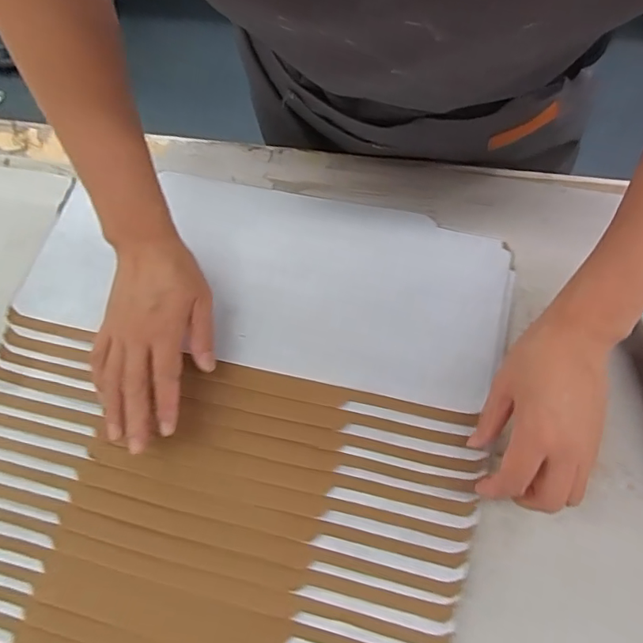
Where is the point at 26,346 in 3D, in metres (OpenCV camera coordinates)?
(-0.258, 0.021, 0.466)

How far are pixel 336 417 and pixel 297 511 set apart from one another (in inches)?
3.02

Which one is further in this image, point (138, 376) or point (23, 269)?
point (23, 269)

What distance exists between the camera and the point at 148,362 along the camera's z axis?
1.290 feet

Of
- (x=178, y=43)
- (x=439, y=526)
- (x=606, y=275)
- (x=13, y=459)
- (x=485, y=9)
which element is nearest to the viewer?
(x=485, y=9)

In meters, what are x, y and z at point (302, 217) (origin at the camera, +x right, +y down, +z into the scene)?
(-0.016, -0.102, 0.484)

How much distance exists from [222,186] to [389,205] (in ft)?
0.55

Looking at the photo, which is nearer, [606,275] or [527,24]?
[527,24]

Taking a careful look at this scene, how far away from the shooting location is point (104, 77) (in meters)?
0.36

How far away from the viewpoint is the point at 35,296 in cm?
47.6

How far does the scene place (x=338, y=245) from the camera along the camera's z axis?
0.47 meters

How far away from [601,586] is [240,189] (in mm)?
462

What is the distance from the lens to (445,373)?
409 millimetres

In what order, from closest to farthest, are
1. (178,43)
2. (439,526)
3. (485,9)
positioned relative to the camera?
(485,9)
(439,526)
(178,43)

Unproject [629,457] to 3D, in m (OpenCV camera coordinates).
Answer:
(0.249, 0.109, 0.379)

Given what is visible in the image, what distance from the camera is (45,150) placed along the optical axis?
54.1cm

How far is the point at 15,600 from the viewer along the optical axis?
15.94 inches

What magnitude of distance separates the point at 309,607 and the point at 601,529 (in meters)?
0.23

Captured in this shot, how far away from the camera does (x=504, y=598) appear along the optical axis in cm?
36.8

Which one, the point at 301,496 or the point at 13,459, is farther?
the point at 13,459

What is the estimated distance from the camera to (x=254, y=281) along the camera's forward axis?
0.46 m

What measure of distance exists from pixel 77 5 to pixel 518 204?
37.9cm

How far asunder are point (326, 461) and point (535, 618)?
0.19m
